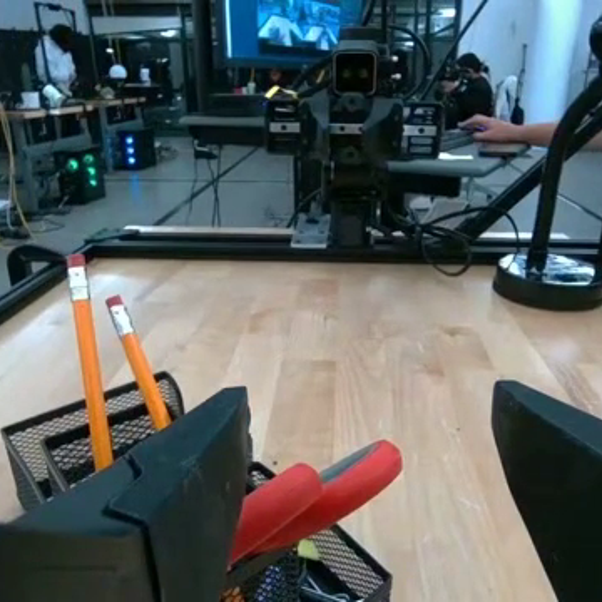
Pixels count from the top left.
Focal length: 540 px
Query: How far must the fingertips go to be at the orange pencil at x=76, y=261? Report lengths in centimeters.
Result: roughly 18.3 centimeters
